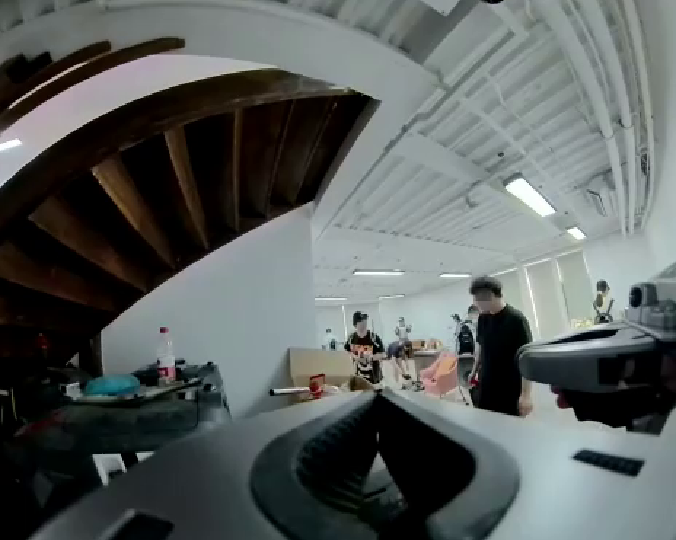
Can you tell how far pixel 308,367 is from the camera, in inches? 67.8 inches.
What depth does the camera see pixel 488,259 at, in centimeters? 461.1 centimeters.
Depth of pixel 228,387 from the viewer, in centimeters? 151.9 centimeters.
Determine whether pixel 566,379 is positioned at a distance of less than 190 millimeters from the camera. Yes.
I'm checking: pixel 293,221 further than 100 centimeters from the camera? Yes.
